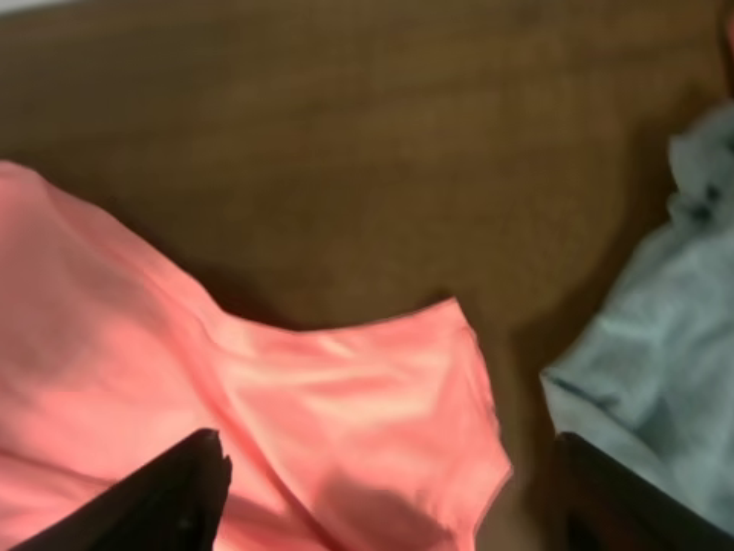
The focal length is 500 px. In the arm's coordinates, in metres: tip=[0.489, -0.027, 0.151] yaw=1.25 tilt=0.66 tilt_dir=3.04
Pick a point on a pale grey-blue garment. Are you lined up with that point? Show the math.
Pale grey-blue garment: pixel (696, 381)
Where the gripper would land if lowered vertically: (437, 410)
Error right in the picture ≈ 0.110 m
Error up in the picture ≈ 0.015 m
Picture right, in the arm's axes = (cos(yaw), sin(yaw)) = (cos(1.25), sin(1.25)) = (0.315, 0.949)
Picture up, in the arm's axes = (-sin(yaw), cos(yaw)) = (-0.949, 0.315)
Move = error right · picture right + error up · picture up = 0.110 · (0.315, 0.949) + 0.015 · (-0.949, 0.315) = (0.020, 0.109) m
Target = tip + move = (0.489, -0.027) + (0.020, 0.109) = (0.509, 0.082) m
Distance to move = √(0.020² + 0.109²) = 0.111 m
Lined up (within 0.02 m)? 0.111 ≥ 0.02, so no
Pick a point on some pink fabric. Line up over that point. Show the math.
Pink fabric: pixel (77, 357)
Where the gripper would land if lowered vertically: (437, 410)
Error right in the picture ≈ -0.209 m
Error up in the picture ≈ 0.026 m
Picture right, in the arm's axes = (cos(yaw), sin(yaw)) = (cos(1.25), sin(1.25)) = (0.315, 0.949)
Picture up, in the arm's axes = (-sin(yaw), cos(yaw)) = (-0.949, 0.315)
Move = error right · picture right + error up · picture up = -0.209 · (0.315, 0.949) + 0.026 · (-0.949, 0.315) = (-0.091, -0.190) m
Target = tip + move = (0.489, -0.027) + (-0.091, -0.190) = (0.398, -0.217) m
Distance to move = √((-0.091)² + (-0.190)²) = 0.211 m
Lined up before moving (within 0.02 m)? 0.211 ≥ 0.02, so no
